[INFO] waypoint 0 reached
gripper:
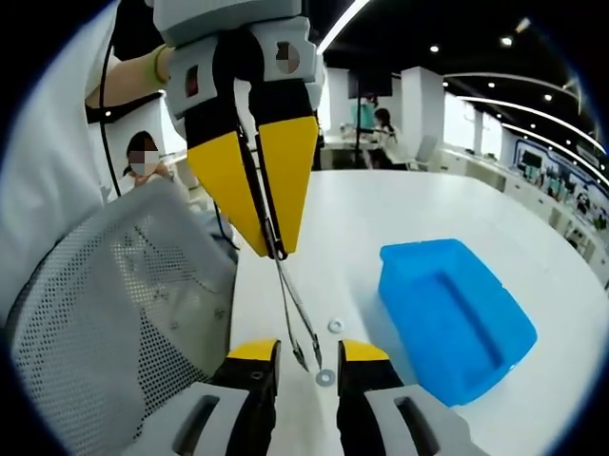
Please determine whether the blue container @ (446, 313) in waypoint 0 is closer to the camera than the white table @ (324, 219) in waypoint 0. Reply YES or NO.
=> YES.
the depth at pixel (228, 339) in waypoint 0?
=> 18.4 cm.
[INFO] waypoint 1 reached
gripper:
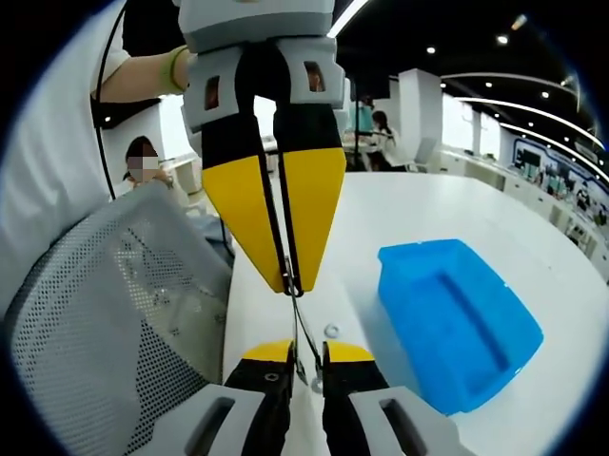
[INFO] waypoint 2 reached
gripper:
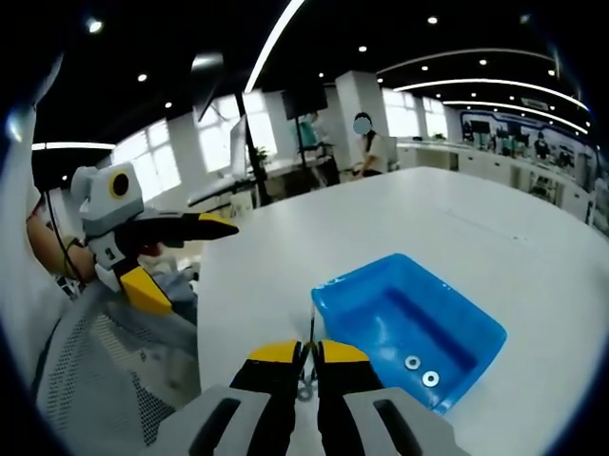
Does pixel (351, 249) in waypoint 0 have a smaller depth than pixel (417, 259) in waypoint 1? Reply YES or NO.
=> NO.
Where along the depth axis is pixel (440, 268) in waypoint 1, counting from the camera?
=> 20.9 cm.
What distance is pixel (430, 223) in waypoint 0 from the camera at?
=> 34.8 cm.
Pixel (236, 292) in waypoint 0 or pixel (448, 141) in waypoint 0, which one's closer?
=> Pixel (236, 292) in waypoint 0.
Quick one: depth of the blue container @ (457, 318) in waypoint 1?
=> 15.7 cm.
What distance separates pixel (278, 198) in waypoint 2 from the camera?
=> 289.1 cm.
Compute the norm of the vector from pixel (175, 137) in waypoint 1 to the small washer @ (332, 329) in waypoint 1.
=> 496.3 cm.
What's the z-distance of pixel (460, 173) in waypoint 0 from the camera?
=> 222.0 cm.
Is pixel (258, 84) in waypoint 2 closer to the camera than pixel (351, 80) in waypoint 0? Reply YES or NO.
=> NO.
